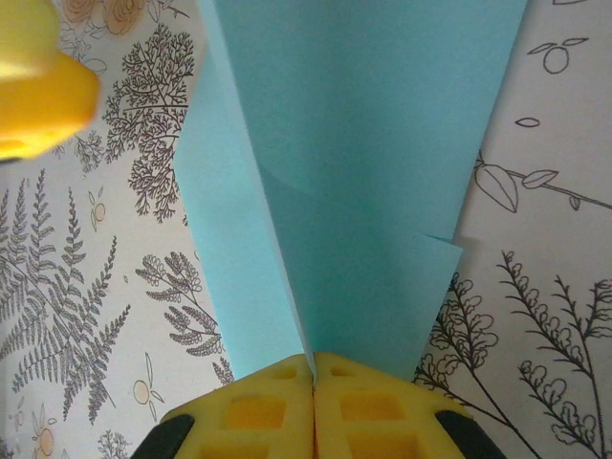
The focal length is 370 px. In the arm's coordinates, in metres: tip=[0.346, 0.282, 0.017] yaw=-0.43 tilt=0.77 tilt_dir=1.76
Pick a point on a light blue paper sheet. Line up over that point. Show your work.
Light blue paper sheet: pixel (338, 114)
Where the gripper would land: (320, 368)
Offset right in the image ≈ 0.011 m
Offset up in the image ≈ 0.065 m
Image right, in the arm's axes = (cos(yaw), sin(yaw)) = (cos(-0.43), sin(-0.43)) = (0.909, -0.417)
Image up, in the arm's axes = (-sin(yaw), cos(yaw)) = (0.417, 0.909)
Move = offset right * image right + offset up * image up = 0.011 * (0.909, -0.417) + 0.065 * (0.417, 0.909) = (0.037, 0.054) m
Goal = tip + move = (0.346, 0.282) + (0.037, 0.054) = (0.383, 0.336) m
Distance to move = sqrt(0.037^2 + 0.054^2) = 0.065 m
Lined up to begin with (within 0.02 m)? 0.065 >= 0.02, so no
